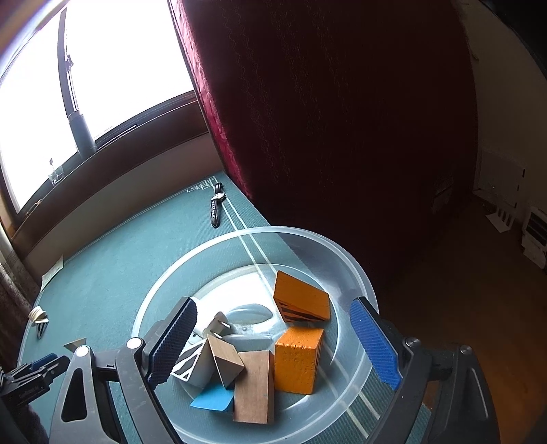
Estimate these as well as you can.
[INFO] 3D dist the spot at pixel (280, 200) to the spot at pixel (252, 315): 299 millimeters.
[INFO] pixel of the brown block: (255, 386)
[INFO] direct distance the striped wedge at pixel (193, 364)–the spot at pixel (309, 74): 502 millimeters.
